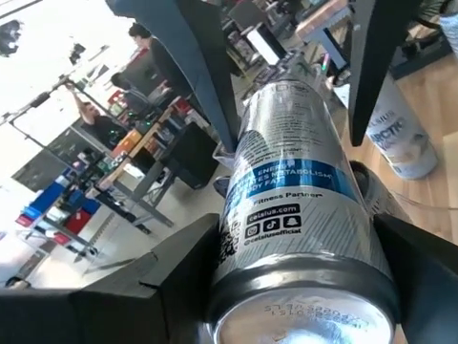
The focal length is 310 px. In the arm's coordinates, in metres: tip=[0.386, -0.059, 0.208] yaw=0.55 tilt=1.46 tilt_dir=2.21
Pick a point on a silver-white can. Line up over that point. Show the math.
Silver-white can: pixel (398, 135)
Spot straight below the gripper: (302, 228)
Offset right in the picture ≈ 0.063 m
Offset up in the picture ≈ 0.229 m
Picture right, in the arm's axes = (cos(yaw), sin(yaw)) = (cos(0.55), sin(0.55)) = (0.853, 0.523)
Picture up, in the arm's axes = (-sin(yaw), cos(yaw)) = (-0.523, 0.853)
Move = offset right × picture right + offset up × picture up = 0.063 × (0.853, 0.523) + 0.229 × (-0.523, 0.853) = (-0.066, 0.228) m
Target = tip + move = (0.386, -0.059) + (-0.066, 0.228) = (0.320, 0.169) m
Distance to move = √((-0.066)² + 0.228²) = 0.237 m
Lined up already (within 0.02 m)? 0.237 ≥ 0.02, so no
